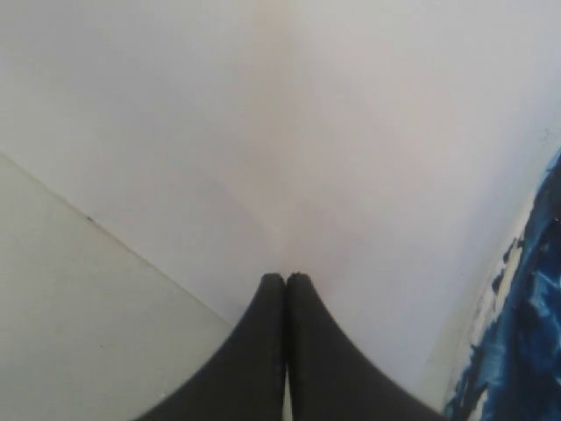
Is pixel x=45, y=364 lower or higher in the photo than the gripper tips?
In the photo, pixel x=45, y=364 appears lower than the gripper tips.
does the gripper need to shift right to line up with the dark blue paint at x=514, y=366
yes
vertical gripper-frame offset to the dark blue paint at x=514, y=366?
39 millimetres down in the tool frame.
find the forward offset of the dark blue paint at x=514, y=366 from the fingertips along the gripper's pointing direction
20 millimetres forward.
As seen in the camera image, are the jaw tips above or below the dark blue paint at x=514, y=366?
In the camera image, the jaw tips are above the dark blue paint at x=514, y=366.
